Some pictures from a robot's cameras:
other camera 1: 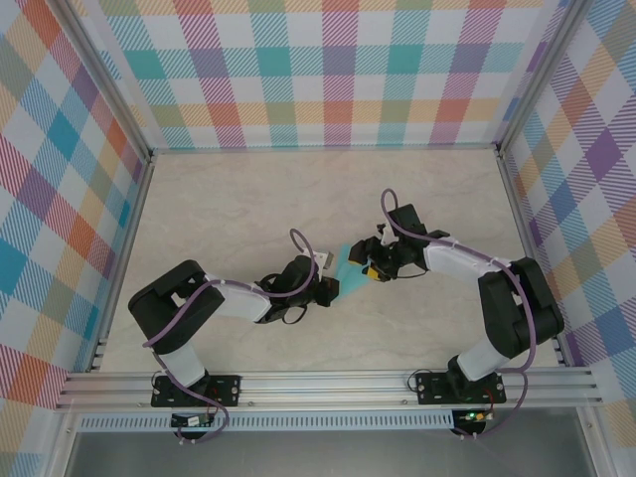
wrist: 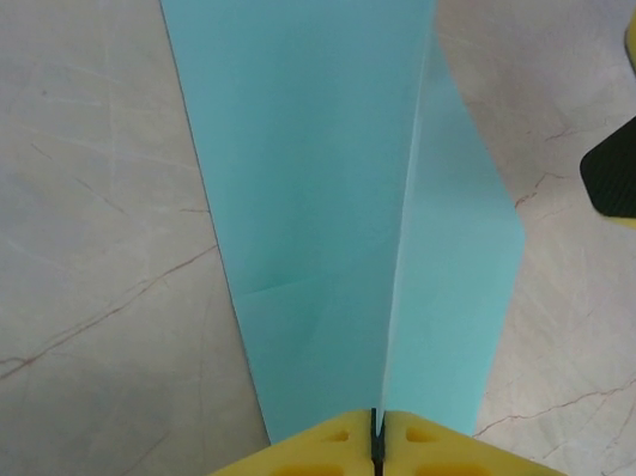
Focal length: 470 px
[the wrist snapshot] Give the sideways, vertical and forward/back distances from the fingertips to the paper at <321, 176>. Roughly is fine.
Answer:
15 mm to the left / 36 mm up / 60 mm forward.
